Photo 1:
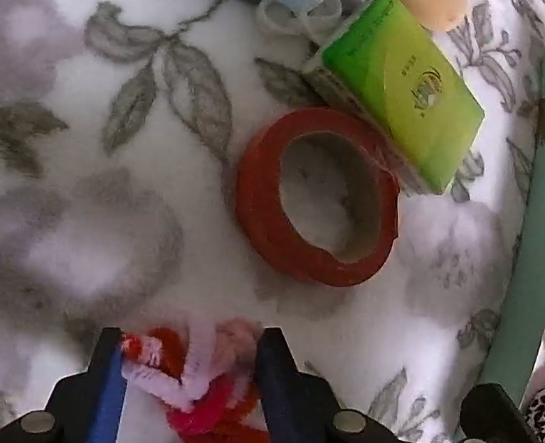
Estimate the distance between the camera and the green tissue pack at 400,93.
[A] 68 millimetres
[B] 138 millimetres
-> B
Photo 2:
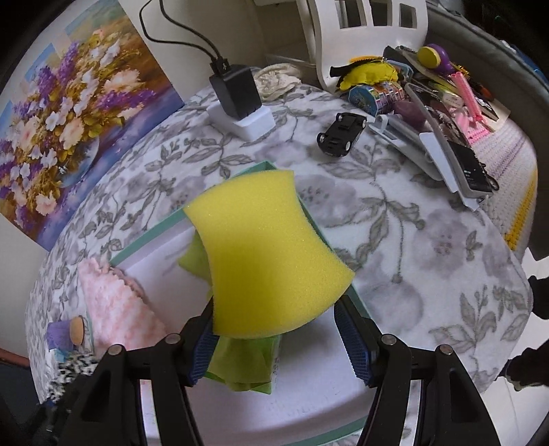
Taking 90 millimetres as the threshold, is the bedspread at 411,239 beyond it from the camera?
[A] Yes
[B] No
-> A
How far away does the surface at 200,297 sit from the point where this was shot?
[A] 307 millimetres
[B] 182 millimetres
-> B
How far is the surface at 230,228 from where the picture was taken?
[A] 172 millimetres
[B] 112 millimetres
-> B
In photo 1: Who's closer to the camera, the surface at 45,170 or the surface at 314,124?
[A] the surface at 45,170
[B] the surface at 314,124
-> A
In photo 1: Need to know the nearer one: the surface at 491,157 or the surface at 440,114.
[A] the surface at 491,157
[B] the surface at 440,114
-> B
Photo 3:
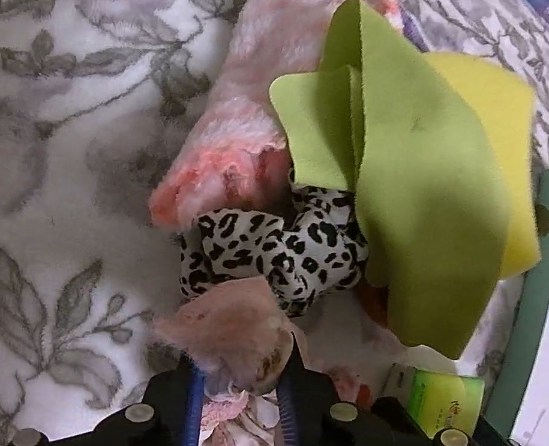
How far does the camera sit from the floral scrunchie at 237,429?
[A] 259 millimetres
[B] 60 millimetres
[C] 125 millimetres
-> C
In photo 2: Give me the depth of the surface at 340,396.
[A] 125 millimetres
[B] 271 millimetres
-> A
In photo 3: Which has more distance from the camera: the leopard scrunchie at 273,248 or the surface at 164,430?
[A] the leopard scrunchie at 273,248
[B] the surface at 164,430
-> A
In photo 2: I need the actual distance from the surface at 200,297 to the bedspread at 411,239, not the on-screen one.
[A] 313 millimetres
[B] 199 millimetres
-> B
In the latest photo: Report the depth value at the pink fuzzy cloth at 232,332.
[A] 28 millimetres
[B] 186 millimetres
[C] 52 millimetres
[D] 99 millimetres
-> D
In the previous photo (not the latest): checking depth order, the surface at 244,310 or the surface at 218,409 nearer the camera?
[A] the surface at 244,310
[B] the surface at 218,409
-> A
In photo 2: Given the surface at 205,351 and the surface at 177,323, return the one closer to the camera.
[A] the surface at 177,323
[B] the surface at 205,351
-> B
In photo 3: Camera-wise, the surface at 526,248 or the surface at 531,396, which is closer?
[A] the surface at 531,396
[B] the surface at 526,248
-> B
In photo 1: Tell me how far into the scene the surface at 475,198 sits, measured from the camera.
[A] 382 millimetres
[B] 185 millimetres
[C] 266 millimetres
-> B
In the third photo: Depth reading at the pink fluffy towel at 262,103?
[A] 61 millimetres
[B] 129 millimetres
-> B
